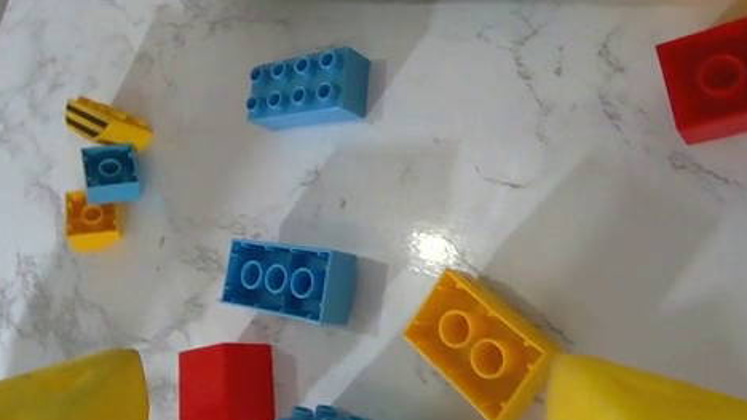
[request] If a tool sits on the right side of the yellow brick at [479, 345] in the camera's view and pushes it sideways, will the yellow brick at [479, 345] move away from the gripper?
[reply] no
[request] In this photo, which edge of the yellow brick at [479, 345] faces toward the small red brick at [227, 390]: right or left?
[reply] left
